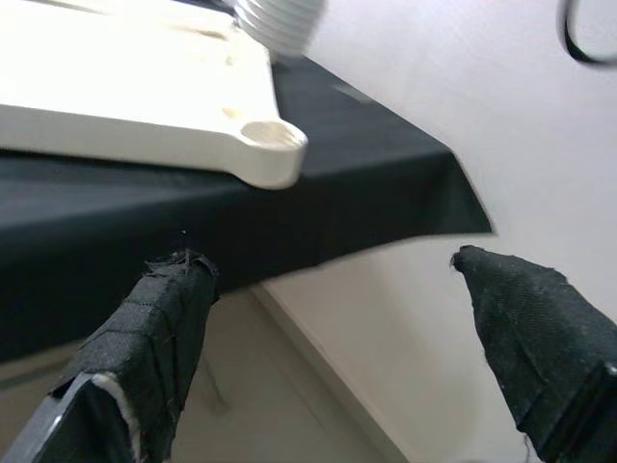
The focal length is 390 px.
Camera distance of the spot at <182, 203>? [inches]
Roughly 11.4 in from the viewpoint.
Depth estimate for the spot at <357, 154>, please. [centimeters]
About 43.2 cm.
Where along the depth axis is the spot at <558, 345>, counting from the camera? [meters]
I'd estimate 0.068 m.
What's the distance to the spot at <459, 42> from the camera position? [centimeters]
Estimated at 53.4 cm.
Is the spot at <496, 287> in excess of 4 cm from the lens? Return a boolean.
True
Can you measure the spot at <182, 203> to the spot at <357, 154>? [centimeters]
Approximately 21.4 cm.
